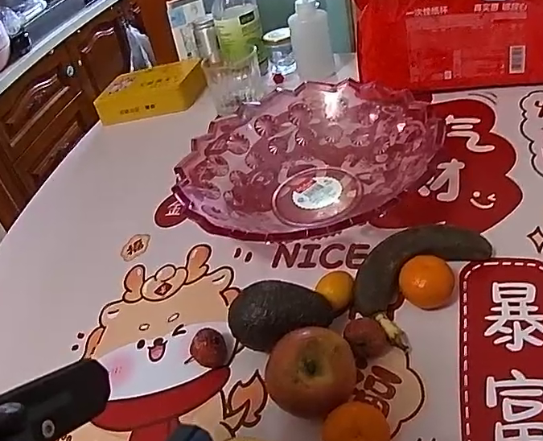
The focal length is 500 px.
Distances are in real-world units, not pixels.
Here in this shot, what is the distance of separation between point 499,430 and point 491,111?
0.433 metres

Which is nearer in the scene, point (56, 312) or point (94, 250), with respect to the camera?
point (56, 312)

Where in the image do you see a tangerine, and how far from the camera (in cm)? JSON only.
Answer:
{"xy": [335, 288], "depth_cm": 39.7}

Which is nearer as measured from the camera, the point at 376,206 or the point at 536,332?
the point at 536,332

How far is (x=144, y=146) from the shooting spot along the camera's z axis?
2.400 feet

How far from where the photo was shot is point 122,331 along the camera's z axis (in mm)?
461

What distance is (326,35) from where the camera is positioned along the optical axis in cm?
71.1

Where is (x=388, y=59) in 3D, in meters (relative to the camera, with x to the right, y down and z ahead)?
(0.144, -0.217, 0.620)

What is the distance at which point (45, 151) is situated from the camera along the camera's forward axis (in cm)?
160.7

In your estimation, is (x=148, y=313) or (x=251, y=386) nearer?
(x=251, y=386)

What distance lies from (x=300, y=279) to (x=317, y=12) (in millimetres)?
439

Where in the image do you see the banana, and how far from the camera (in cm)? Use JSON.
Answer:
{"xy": [384, 259], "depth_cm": 40.2}

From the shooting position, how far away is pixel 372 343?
1.163ft

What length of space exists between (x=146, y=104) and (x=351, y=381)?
0.622m

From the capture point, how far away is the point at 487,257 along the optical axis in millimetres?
400

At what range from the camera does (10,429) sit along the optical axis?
10.3 centimetres

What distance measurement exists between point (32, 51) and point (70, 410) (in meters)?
1.722

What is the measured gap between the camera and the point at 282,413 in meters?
0.353

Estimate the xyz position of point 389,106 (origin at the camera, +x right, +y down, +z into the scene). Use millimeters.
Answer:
(128, -131, 537)
